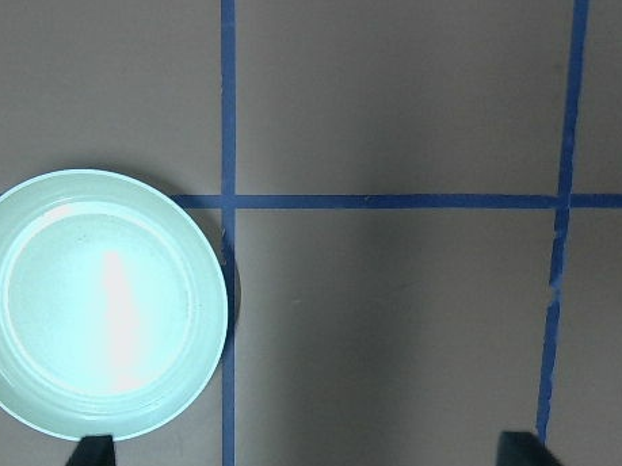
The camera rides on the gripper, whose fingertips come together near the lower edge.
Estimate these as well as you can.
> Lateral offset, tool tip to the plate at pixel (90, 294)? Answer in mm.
left 143 mm
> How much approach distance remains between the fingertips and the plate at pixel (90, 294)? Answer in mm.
307 mm
